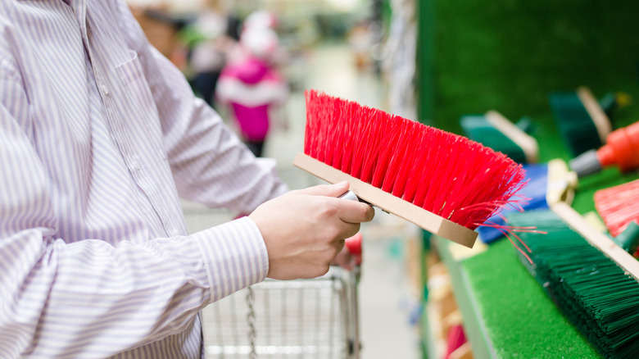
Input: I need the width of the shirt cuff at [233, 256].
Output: approx. 8.9 centimetres
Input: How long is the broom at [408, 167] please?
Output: approx. 28.3 centimetres
